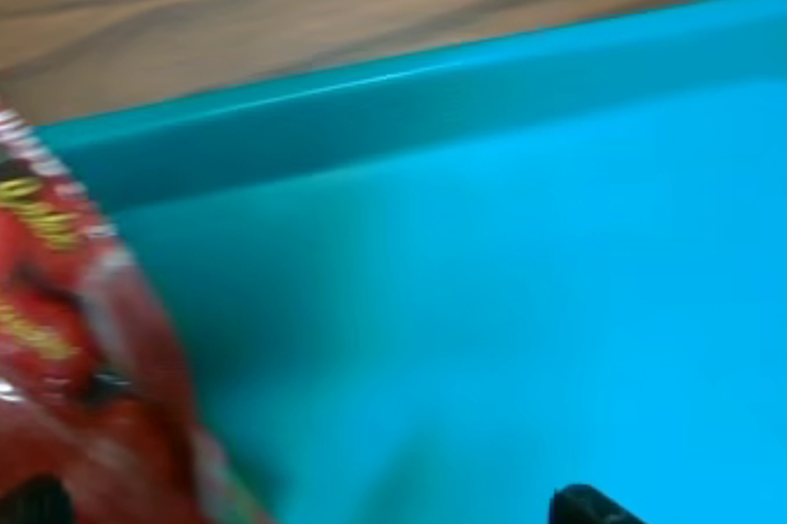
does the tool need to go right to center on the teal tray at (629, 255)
Yes.

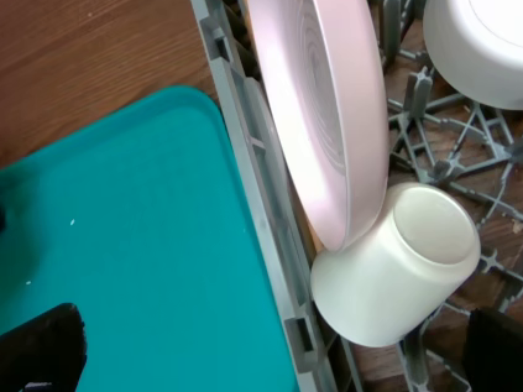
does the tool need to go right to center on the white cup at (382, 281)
Yes.

